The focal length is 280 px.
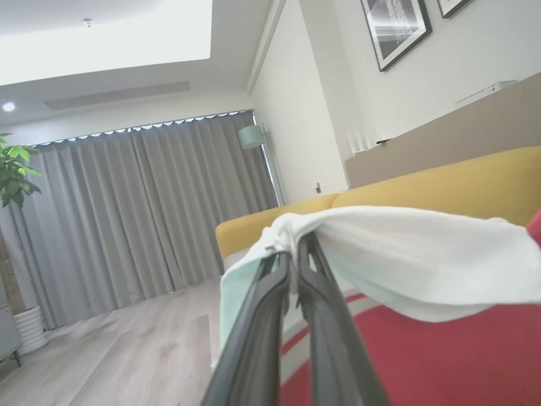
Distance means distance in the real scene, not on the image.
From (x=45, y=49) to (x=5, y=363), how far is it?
2.611 m

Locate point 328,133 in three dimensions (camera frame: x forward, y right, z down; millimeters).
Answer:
(2047, 431, -514)

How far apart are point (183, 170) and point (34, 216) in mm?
1673

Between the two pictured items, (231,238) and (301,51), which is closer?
(301,51)

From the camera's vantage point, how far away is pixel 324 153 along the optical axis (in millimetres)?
2176

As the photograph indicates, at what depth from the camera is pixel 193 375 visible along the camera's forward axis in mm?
1312

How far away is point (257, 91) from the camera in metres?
3.508

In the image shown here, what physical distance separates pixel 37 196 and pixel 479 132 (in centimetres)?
401.3

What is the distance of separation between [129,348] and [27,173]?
2092 millimetres

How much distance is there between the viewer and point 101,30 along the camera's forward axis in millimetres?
2304

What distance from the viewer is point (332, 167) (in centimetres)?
210.2

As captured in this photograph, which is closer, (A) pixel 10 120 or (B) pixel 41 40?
(B) pixel 41 40

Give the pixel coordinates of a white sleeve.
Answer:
(415, 259)

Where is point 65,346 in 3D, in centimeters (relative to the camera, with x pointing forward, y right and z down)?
(231.3, -172.5, 120.5)

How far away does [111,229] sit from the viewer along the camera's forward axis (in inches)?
130.05

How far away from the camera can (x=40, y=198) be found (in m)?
3.166

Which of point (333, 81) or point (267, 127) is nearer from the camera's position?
point (333, 81)

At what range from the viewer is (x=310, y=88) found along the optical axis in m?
2.140
